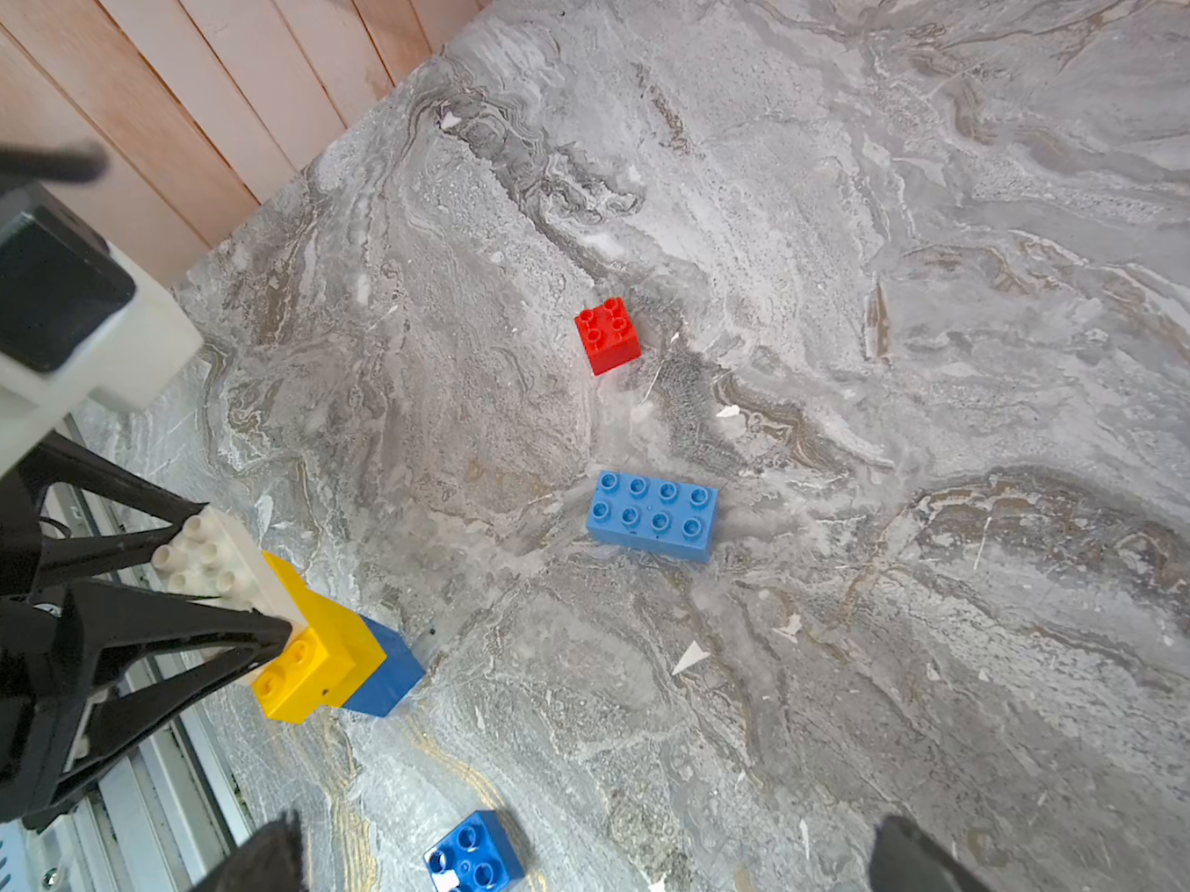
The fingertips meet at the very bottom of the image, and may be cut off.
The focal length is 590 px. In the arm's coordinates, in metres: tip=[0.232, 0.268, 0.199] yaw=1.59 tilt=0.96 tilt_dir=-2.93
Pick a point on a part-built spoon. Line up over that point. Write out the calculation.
Part-built spoon: pixel (317, 656)
Going straight down, the gripper lands at: (708, 847)
Error right in the image ≈ -0.139 m
Error up in the image ≈ 0.062 m
Image right, in the arm's axes = (cos(yaw), sin(yaw)) = (cos(1.59), sin(1.59)) = (-0.019, 1.000)
Image up, in the arm's axes = (-sin(yaw), cos(yaw)) = (-1.000, -0.019)
Move = error right * image right + error up * image up = -0.139 * (-0.019, 1.000) + 0.062 * (-1.000, -0.019) = (-0.059, -0.140) m
Target = tip + move = (0.232, 0.268) + (-0.059, -0.140) = (0.173, 0.128) m
Distance to move = sqrt((-0.059)^2 + (-0.140)^2) = 0.152 m
Lined up already (within 0.02 m)? 0.152 >= 0.02, so no
